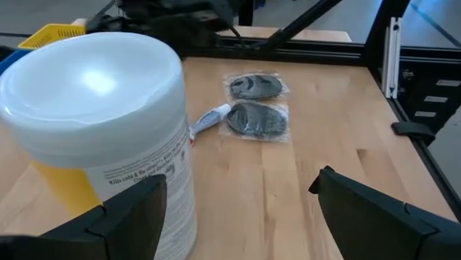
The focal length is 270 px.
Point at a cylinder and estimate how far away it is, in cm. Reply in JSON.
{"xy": [90, 98], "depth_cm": 14.1}
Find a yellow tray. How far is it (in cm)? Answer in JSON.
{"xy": [53, 32], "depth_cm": 57.3}
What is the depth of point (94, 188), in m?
0.15
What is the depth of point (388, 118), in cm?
44.9
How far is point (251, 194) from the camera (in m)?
0.34
